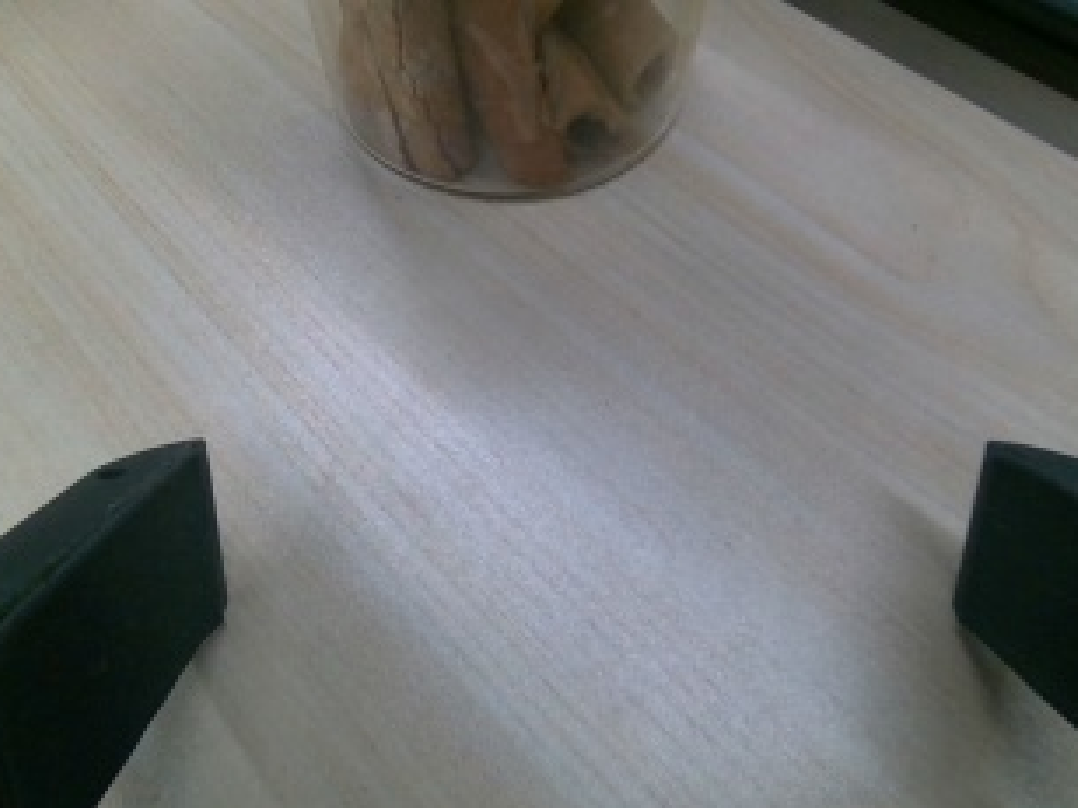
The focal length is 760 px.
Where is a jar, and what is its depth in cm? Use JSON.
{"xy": [509, 96], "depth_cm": 11.1}
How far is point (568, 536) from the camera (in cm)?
10.1
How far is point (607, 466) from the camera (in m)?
0.105
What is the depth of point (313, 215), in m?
0.126
